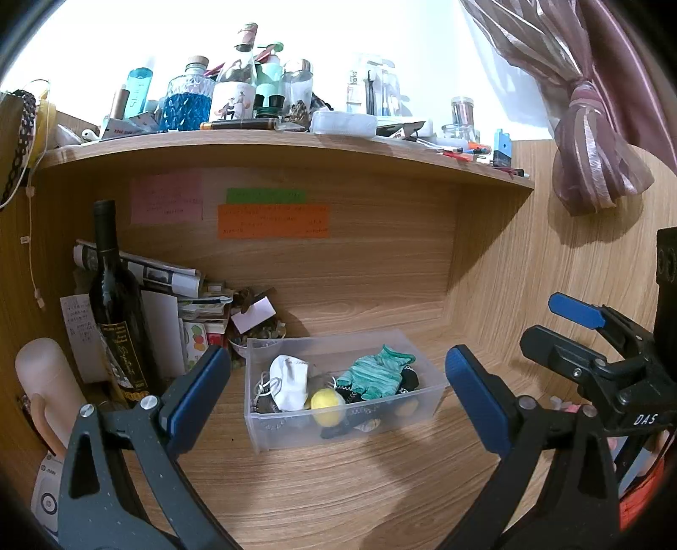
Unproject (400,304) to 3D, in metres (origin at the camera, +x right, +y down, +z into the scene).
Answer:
(0.148, 0.072, 0.596)

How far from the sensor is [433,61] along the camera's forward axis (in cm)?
45.2

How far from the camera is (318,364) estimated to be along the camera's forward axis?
0.415m

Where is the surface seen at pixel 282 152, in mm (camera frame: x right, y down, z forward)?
(-62, -139, 272)

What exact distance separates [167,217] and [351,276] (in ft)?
1.239

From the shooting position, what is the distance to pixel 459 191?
0.552 meters

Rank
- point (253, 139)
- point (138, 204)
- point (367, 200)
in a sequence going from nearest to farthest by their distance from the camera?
point (253, 139)
point (138, 204)
point (367, 200)

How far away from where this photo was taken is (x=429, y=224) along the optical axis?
560 millimetres

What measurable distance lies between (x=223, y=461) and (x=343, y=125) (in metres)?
0.390

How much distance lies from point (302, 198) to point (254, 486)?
17.65 inches

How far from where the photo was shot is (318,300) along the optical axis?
1.723ft

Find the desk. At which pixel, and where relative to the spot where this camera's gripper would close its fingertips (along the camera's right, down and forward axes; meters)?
[339, 487], offset (0.003, 0.200, 0.085)

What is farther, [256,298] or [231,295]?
[256,298]

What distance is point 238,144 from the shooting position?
0.214m

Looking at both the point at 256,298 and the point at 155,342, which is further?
the point at 256,298

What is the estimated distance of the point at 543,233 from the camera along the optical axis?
1.150 feet

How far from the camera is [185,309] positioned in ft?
1.054

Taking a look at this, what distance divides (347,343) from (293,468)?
222mm
